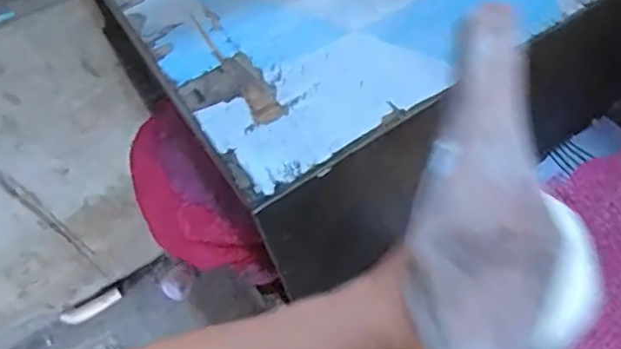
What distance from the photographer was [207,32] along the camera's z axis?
1.938 ft

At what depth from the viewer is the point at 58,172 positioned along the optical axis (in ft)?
4.100

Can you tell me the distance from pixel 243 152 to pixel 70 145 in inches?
32.50

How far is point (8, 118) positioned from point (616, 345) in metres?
1.046

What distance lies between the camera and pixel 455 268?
0.829 feet

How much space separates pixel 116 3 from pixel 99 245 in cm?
95.2

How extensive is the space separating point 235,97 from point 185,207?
265mm

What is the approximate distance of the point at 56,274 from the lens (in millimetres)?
1443

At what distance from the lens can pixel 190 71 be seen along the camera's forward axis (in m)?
0.555

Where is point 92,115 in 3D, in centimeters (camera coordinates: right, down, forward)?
(-40.1, -11.5, 119.3)

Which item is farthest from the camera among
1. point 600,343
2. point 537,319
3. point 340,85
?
point 340,85

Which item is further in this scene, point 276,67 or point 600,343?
point 276,67

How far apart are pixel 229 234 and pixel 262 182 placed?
0.233 metres

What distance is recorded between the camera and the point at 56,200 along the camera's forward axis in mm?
1296

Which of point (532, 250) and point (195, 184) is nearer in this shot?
point (532, 250)

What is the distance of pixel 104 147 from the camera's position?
49.49 inches

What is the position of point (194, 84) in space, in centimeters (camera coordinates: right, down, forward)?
(-10.0, -8.1, 54.3)

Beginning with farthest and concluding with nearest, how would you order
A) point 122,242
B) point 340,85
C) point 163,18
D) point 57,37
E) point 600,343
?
point 122,242, point 57,37, point 163,18, point 340,85, point 600,343

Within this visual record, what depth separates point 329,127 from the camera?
503 mm

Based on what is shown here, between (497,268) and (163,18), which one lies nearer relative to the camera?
(497,268)

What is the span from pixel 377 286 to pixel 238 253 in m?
0.420

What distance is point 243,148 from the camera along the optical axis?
50.1 centimetres

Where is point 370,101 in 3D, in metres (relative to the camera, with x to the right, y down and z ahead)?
(0.052, -0.064, 0.512)
